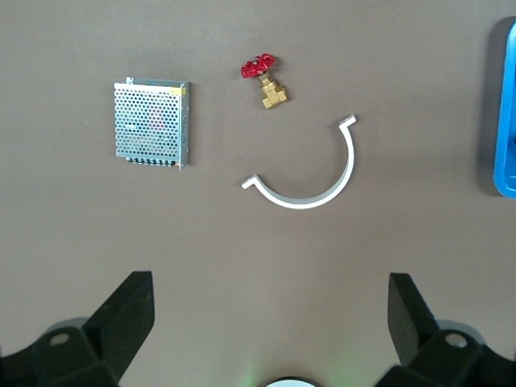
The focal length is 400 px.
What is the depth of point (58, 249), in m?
0.672
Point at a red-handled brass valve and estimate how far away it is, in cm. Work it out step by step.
Location: (273, 93)
Opposite edges: (255, 59), (277, 104)
Span in pixels = sqrt((277 - 255)^2 + (104 - 59)^2) = 50 px
True span: about 7.1 cm
Distance from the camera = focal length * true span / span in pixels = 400 * 7.1 / 50 = 56.8 cm
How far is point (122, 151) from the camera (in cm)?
59.8
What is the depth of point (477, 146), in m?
0.597
